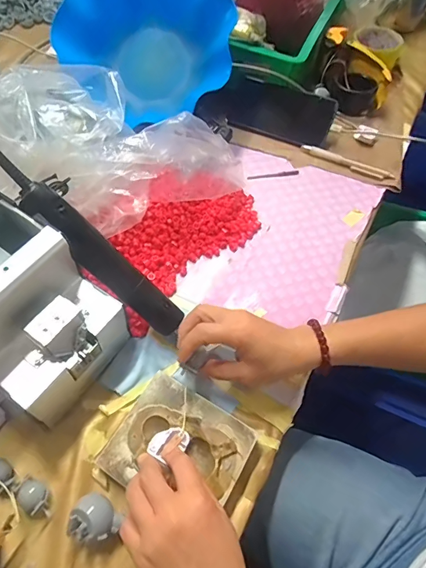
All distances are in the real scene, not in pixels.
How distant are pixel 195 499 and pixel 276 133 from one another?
23.00 inches

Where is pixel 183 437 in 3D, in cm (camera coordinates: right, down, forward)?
(-2.8, 14.1, 36.7)

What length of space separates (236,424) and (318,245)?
27.2 cm

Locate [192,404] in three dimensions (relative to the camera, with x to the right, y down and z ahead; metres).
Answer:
(-0.020, 0.117, 0.389)

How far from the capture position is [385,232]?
958 millimetres

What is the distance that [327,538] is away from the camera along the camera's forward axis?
425 mm

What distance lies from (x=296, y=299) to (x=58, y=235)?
0.29 m

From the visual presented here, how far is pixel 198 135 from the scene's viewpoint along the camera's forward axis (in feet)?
1.63

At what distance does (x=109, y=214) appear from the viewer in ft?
1.59

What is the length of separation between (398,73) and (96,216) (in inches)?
29.63

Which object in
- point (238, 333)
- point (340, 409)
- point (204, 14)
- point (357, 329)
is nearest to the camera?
point (238, 333)

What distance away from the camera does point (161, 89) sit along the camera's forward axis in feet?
1.99

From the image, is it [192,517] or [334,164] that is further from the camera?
[334,164]

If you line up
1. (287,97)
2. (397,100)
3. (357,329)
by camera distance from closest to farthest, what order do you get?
(357,329), (287,97), (397,100)

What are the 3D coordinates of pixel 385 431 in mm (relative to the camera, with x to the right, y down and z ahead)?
(427, 365, 1019)

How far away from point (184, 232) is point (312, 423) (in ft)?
2.56

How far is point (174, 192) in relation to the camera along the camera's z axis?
538mm

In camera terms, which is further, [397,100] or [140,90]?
[397,100]

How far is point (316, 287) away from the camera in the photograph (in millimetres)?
505

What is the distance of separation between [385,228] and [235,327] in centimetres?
72.5

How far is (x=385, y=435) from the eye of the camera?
102.5cm

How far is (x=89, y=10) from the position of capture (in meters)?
0.58

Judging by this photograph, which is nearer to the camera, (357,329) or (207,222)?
(357,329)
